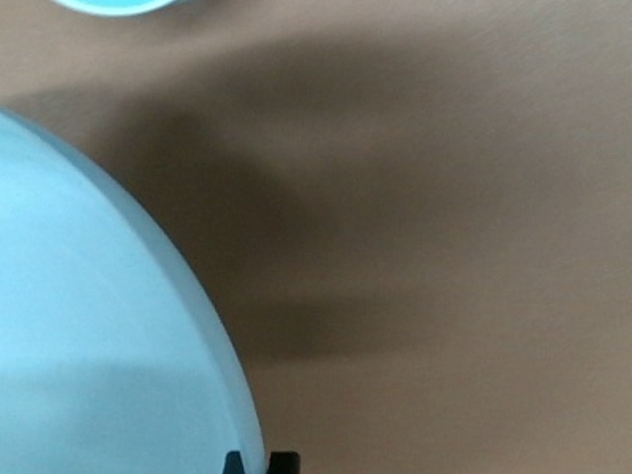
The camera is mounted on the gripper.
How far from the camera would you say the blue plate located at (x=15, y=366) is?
~0.191 metres

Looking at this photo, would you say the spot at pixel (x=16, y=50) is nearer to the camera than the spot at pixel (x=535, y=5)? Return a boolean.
False

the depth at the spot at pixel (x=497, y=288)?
~0.255 metres

